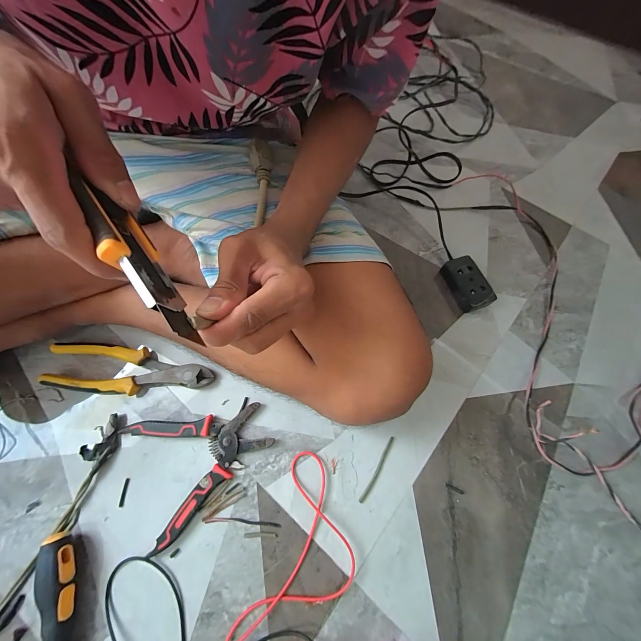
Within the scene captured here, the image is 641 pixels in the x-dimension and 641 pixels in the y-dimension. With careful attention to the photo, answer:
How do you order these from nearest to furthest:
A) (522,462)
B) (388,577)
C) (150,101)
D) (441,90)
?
(150,101), (388,577), (522,462), (441,90)

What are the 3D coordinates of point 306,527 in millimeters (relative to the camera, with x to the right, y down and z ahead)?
(-15, 222, 293)

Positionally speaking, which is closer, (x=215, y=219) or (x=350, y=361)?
(x=350, y=361)

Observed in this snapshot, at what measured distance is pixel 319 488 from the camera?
306 mm

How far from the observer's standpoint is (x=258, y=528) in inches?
11.54

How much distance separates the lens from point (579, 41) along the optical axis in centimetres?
65.1

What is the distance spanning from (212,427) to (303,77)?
0.36 meters

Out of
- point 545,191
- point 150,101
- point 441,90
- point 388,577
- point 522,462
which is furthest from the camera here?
point 441,90

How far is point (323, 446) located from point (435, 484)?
13.3 cm

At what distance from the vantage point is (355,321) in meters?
0.24

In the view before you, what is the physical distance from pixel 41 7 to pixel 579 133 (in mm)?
788

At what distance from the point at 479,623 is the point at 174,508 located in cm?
32.6

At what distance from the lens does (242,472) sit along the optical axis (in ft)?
1.02

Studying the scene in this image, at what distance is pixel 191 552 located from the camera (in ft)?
0.93

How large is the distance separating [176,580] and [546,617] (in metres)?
0.37

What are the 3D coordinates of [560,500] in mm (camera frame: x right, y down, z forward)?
(274, 206, 312)

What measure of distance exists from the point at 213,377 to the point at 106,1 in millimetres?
323

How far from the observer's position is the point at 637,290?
1.405ft

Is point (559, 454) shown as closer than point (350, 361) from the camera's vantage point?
No

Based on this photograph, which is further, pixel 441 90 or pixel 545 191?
pixel 441 90

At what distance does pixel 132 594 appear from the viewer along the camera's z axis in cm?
26.7

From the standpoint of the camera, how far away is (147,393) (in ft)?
1.14

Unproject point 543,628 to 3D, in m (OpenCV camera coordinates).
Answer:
(0.219, 0.303, 0.270)
